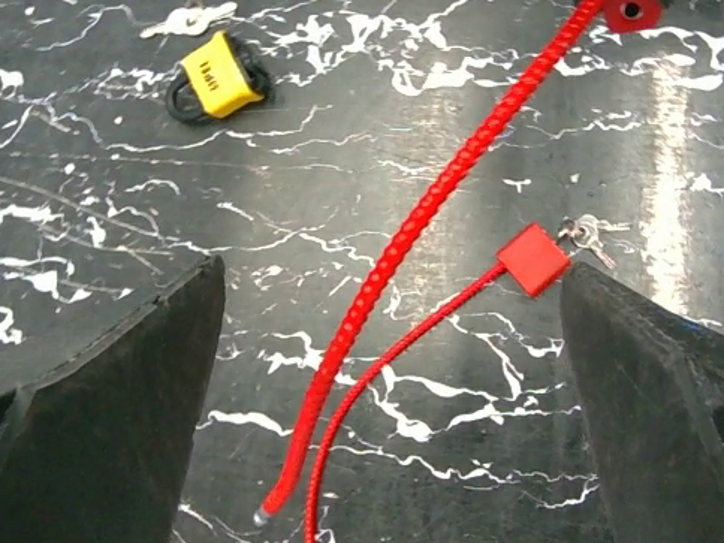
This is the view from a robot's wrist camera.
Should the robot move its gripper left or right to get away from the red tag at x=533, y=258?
left
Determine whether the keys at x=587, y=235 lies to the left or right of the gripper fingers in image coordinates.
right
